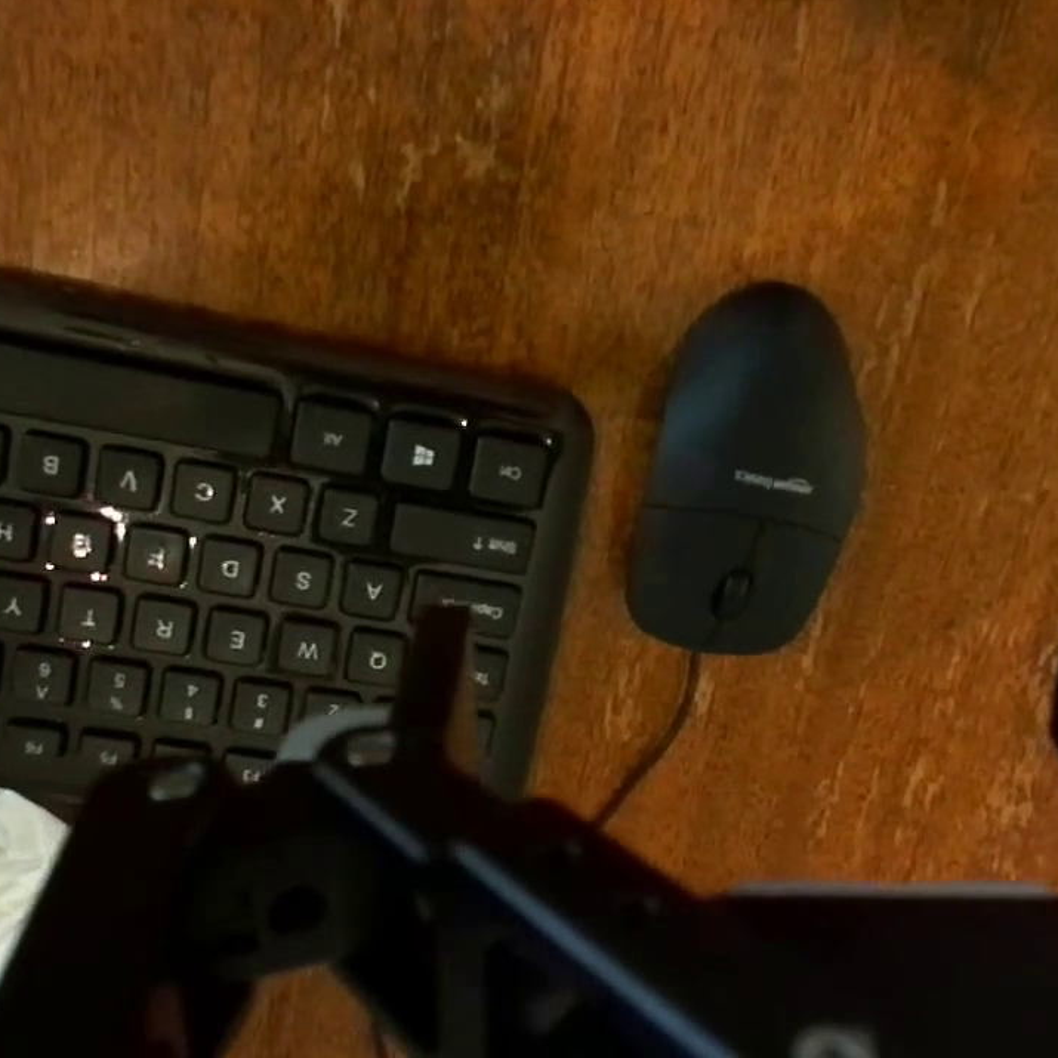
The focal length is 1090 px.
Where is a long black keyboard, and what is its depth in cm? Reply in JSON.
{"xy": [76, 497], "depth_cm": 27.8}
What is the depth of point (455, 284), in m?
0.293
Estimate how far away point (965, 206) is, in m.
0.305
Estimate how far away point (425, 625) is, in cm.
14.7
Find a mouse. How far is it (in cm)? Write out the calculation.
Location: (764, 438)
Edge pixels: (716, 654), (799, 288)
Apparent span = √((799 - 716)² + (654 - 288)²) = 375 px
Real span ≈ 10.5 cm
Distance from the camera = focal length · real span / apparent span = 1090 · 10.5 / 375 = 30.5 cm
